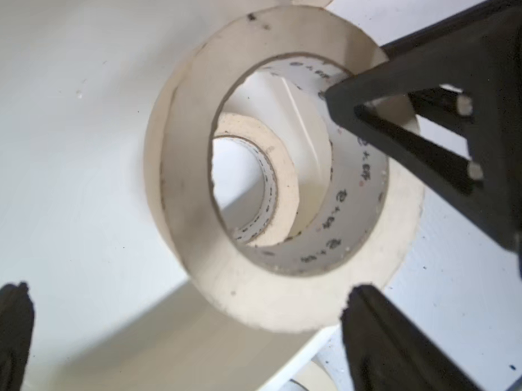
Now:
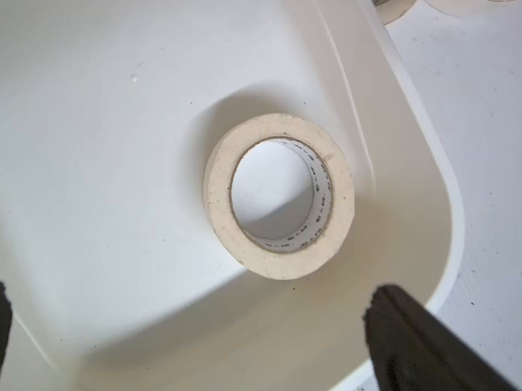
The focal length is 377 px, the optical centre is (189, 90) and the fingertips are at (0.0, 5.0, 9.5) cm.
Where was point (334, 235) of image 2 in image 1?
[281, 223]
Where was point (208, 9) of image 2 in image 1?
[142, 18]
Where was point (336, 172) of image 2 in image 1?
[278, 163]
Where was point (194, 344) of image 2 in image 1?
[160, 343]
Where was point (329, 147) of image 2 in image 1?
[270, 139]
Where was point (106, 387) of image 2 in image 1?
out of view
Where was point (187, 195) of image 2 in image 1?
[140, 202]
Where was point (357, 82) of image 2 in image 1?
[288, 74]
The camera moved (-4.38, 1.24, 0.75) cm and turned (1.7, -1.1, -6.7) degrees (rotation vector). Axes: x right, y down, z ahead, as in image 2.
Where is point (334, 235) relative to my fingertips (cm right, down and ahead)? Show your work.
In image 1: (281, 223)
Lens distortion: small
Without the rotation = (281, 223) rotated by (-1.7, 1.1, 6.7) degrees = (273, 247)
Shift in x = 273 − 334 = -61 px
Pixels from centre = 273 − 189 = 84 px
Depth = (focal length × move right − pixels from centre × move ahead) ÷ shift = (377 × (-4.38) − 84 × 0.75) ÷ (-61) = (-1651.26 − 63) ÷ (-61) = -1714.26 ÷ (-61) = 28.1 cm
Right of the camera ≈ 10.7 cm
Down from the camera ≈ 10.1 cm
Offset = (right, down, depth) − fingertips = (10.7, 10.1, 28.1) − (0.0, 5.0, 9.5) = (10.7, 5.1, 18.6) cm
Would the fingertips close on that exact spot? no
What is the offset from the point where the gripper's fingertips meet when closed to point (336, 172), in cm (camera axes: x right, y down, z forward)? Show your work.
In image 1: (278, 163)
Lens distortion: small
Without the rotation = (278, 163) rotated by (-1.7, 1.1, 6.7) degrees = (276, 185)
Shift in x = 276 − 336 = -60 px
Pixels from centre = 276 − 189 = 87 px
Depth = (focal length × move right − pixels from centre × move ahead) ÷ shift = (377 × (-4.38) − 87 × 0.75) ÷ (-60) = (-1651.26 − 65.25) ÷ (-60) = -1716.51 ÷ (-60) = 28.6 cm
Right of the camera ≈ 11.2 cm
Down from the camera ≈ 5.9 cm
Offset = (right, down, depth) − fingertips = (11.2, 5.9, 28.6) − (0.0, 5.0, 9.5) = (11.2, 0.9, 19.1) cm
Would the fingertips close on that exact spot? no
